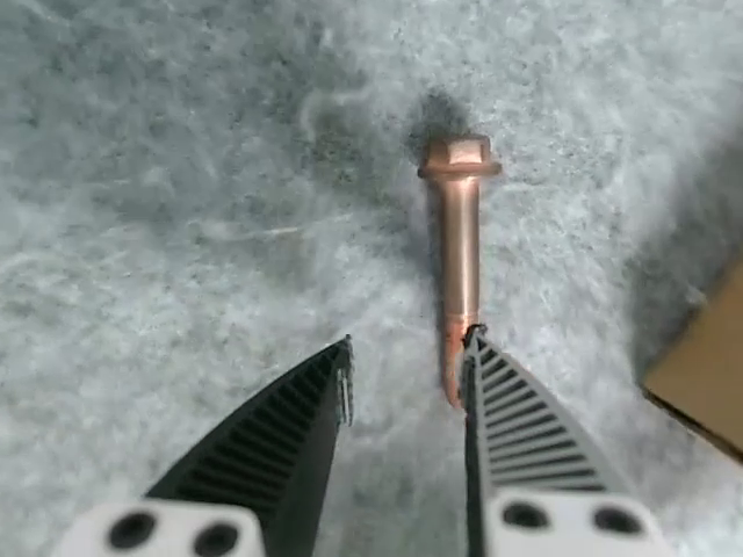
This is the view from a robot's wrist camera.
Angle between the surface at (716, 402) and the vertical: 0 degrees
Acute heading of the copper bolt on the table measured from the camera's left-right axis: 87 degrees
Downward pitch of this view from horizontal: 74 degrees
